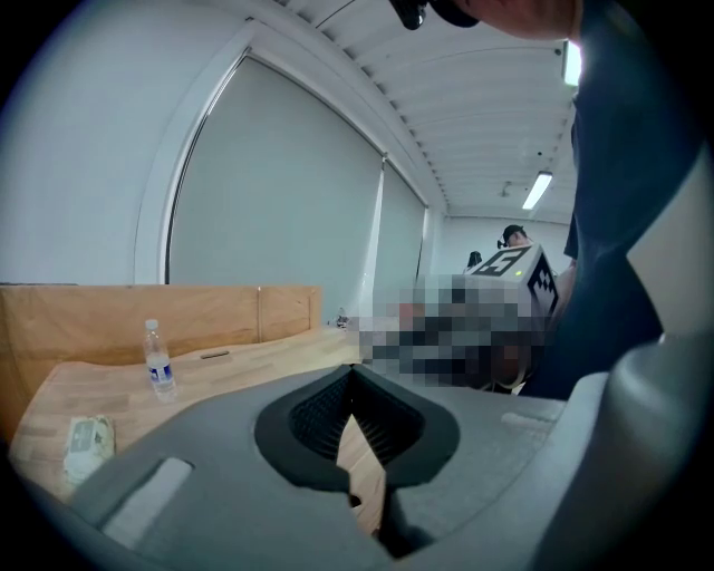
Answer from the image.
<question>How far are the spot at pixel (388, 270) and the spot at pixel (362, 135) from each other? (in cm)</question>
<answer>172.6</answer>
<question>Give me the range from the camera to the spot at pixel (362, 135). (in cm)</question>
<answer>153.3</answer>
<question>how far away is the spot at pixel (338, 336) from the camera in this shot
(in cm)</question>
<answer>97.2</answer>
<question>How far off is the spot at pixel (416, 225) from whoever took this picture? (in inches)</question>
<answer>117.9</answer>
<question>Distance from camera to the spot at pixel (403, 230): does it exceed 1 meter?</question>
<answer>Yes.</answer>
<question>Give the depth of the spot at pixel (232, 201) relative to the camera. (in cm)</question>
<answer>79.0</answer>
